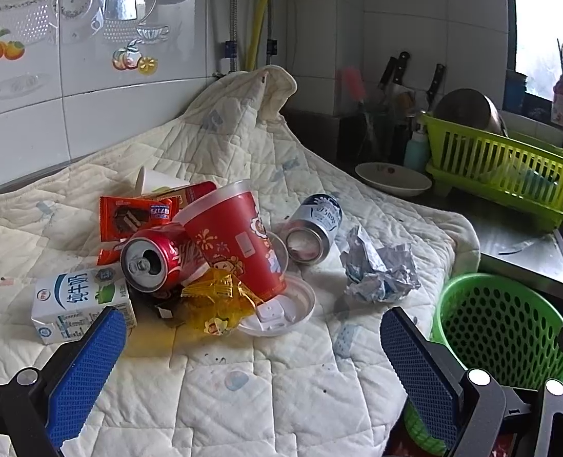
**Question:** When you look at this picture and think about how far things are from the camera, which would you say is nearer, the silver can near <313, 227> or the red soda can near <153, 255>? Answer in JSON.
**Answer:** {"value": "red soda can"}

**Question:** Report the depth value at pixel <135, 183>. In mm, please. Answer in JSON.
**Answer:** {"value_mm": 510}

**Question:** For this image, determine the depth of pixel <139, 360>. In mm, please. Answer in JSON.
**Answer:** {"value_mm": 255}

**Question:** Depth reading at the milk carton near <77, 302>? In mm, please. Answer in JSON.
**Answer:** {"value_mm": 252}

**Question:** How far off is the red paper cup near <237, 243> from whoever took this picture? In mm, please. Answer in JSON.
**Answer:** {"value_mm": 290}

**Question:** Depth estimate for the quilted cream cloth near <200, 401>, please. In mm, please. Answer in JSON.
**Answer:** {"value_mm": 226}

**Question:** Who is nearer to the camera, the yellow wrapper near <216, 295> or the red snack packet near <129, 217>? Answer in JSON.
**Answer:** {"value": "yellow wrapper"}

